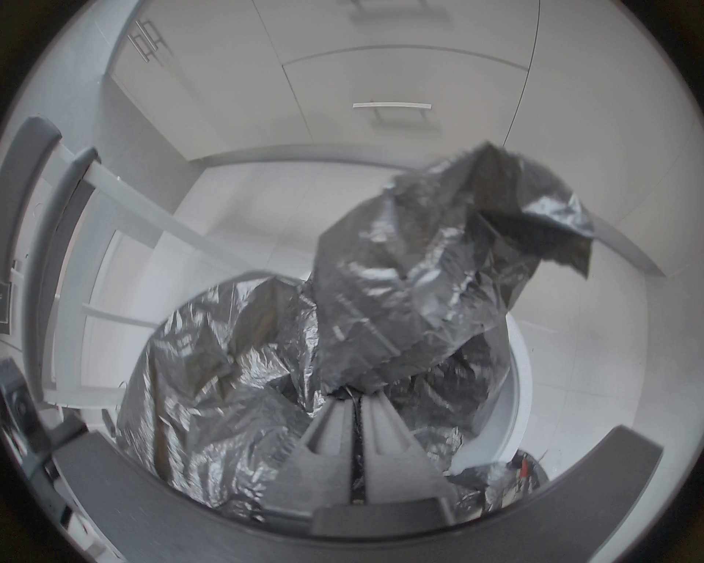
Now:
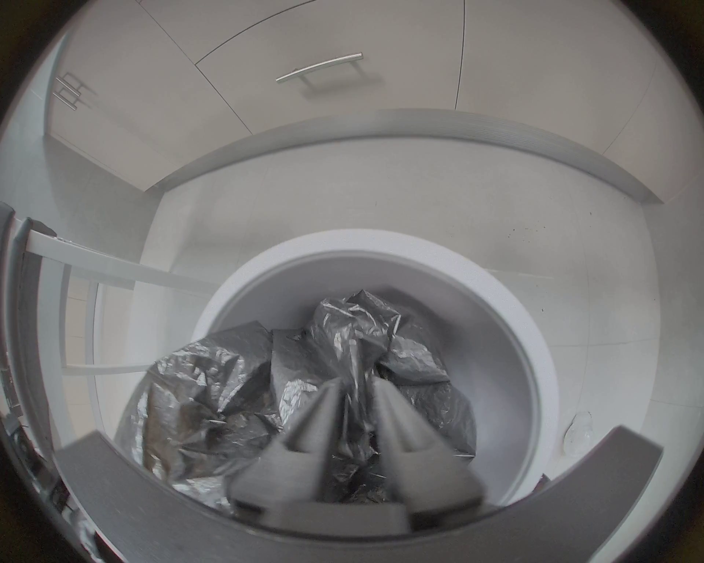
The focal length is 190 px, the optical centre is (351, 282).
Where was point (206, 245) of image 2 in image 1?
[243, 228]
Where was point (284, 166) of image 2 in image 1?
[333, 177]
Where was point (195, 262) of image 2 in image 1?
[229, 241]
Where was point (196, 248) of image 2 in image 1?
[232, 228]
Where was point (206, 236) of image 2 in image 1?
[245, 220]
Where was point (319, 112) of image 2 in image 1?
[379, 141]
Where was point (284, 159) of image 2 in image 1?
[334, 172]
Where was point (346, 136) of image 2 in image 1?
[394, 165]
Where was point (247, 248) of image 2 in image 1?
[284, 242]
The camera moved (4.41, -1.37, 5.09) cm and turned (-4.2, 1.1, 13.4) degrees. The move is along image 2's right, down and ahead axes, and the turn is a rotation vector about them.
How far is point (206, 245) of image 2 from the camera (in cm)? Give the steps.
In image 1: (243, 228)
Lens distortion: too large to triangulate
Depth ≈ 48.1 cm
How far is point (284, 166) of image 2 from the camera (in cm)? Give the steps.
In image 1: (333, 177)
Lens distortion: too large to triangulate
Depth ≈ 46.3 cm
